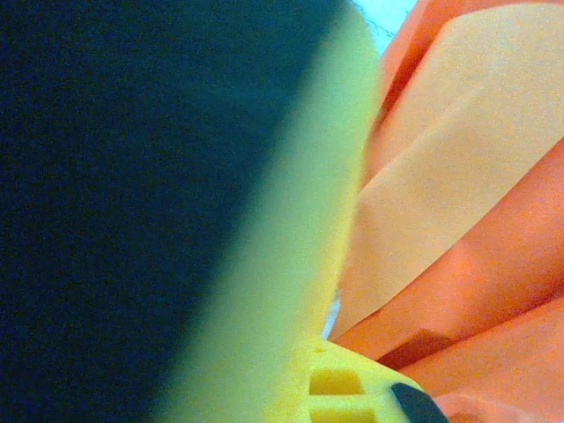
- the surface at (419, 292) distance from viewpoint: 9.8 centimetres.
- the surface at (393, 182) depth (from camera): 11.0 centimetres.
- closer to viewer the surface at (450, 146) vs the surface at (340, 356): The surface at (340, 356).
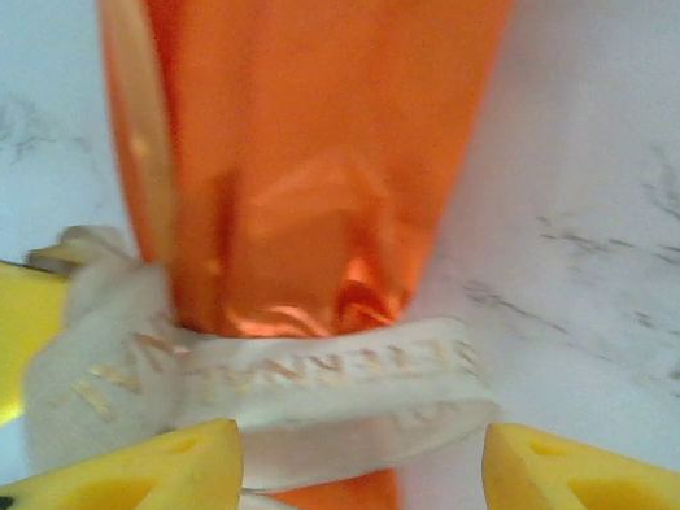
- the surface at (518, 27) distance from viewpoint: 14.7 centimetres.
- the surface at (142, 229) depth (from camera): 15.2 centimetres.
